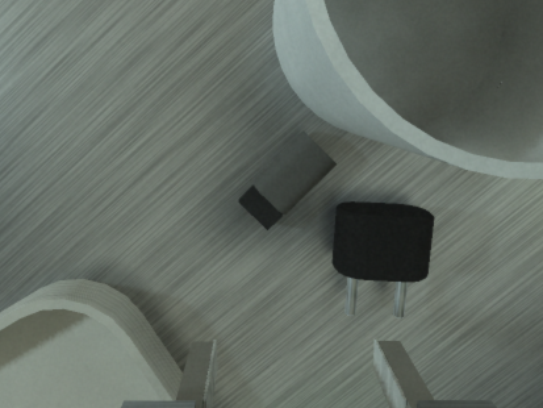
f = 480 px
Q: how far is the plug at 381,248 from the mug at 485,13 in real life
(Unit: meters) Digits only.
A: 0.095
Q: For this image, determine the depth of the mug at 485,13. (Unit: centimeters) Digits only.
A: 18.1
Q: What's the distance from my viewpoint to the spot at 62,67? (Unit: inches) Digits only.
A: 7.2
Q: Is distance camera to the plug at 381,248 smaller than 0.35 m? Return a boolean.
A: True
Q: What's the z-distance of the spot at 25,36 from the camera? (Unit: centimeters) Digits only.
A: 18.0
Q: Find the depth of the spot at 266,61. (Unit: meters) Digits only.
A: 0.185
